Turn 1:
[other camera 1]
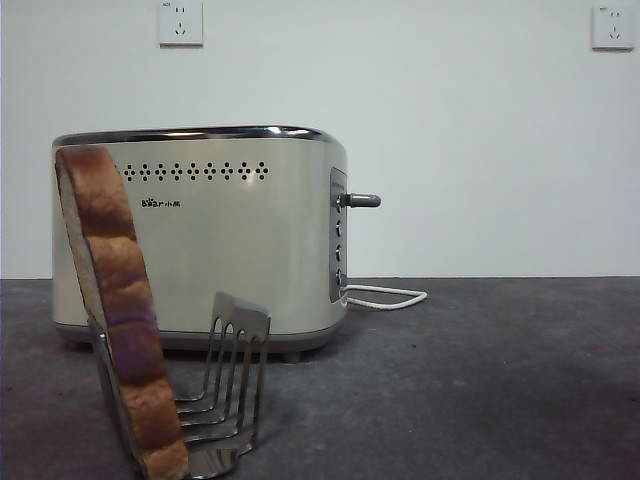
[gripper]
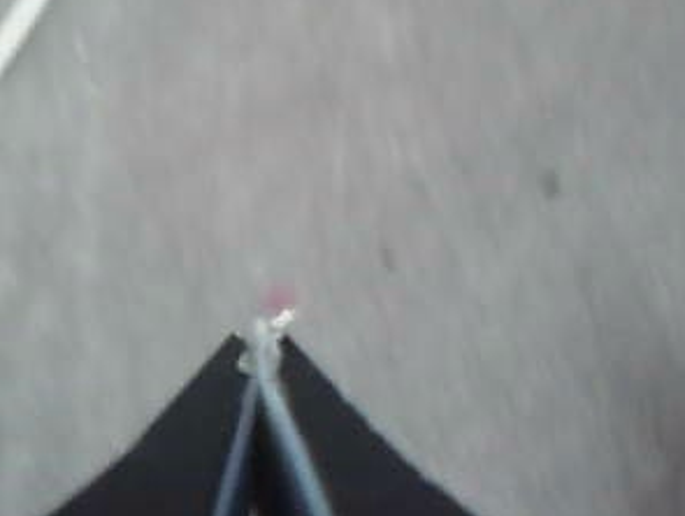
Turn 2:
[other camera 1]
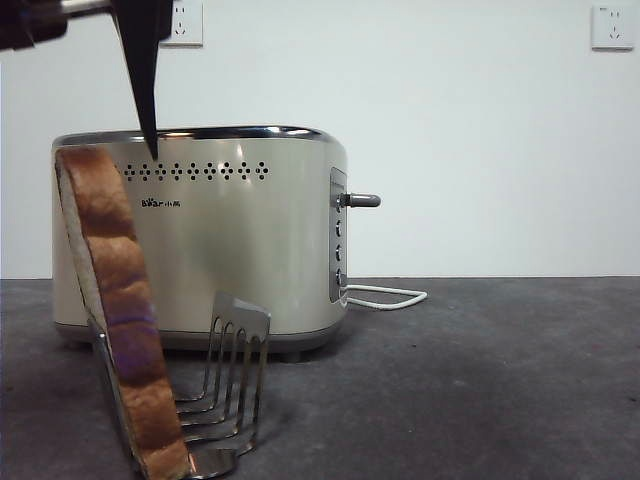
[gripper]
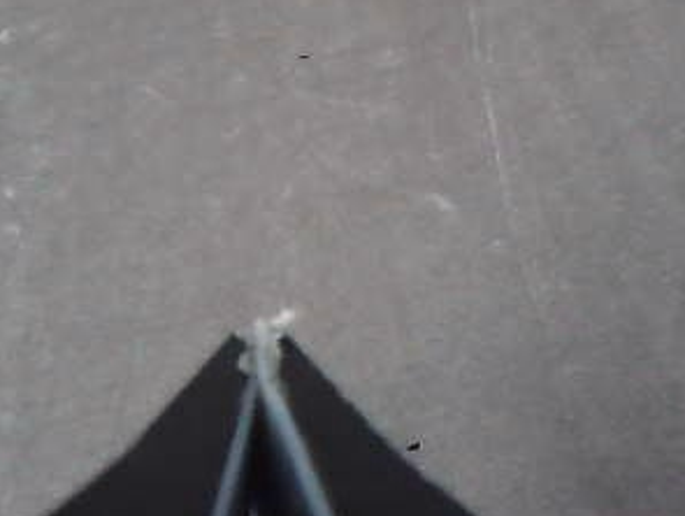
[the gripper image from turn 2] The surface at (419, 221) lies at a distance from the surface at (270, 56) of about 5.8 inches.
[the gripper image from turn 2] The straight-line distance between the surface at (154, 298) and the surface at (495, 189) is 6.3 inches.
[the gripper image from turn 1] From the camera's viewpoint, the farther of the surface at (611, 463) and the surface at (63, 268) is the surface at (63, 268).
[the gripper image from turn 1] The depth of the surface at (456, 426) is 10.8 inches.
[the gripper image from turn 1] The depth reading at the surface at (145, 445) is 3.9 inches.
